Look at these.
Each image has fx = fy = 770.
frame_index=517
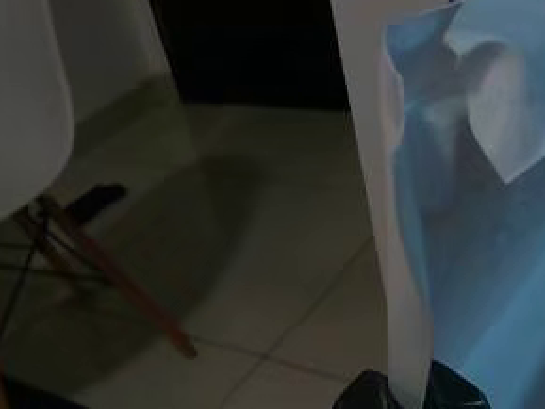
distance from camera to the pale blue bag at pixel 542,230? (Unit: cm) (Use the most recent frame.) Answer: 14.1 centimeters
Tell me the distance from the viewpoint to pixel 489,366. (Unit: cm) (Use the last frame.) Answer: 12.6 centimeters
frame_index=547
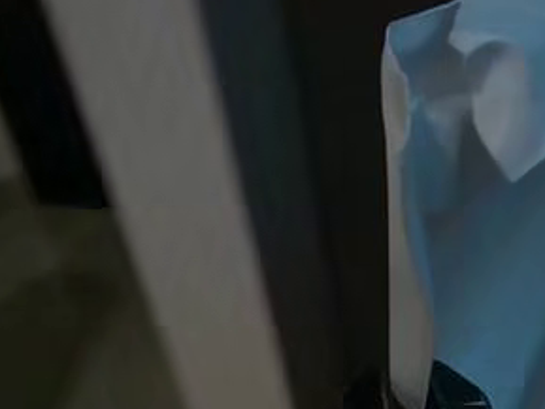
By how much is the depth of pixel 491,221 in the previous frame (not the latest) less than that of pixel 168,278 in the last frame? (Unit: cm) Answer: 75.2 centimeters
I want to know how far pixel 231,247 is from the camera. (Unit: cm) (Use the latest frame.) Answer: 80.7 centimeters
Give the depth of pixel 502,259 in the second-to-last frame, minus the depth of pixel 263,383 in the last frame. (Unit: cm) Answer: -73.7 centimeters
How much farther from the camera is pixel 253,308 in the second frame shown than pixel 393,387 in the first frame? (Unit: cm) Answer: 73.2 centimeters
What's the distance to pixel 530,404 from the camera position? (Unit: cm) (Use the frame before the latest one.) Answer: 13.7 centimeters
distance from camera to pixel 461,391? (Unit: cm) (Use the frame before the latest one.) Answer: 8.5 centimeters
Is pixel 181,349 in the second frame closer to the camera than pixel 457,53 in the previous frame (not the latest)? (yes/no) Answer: no
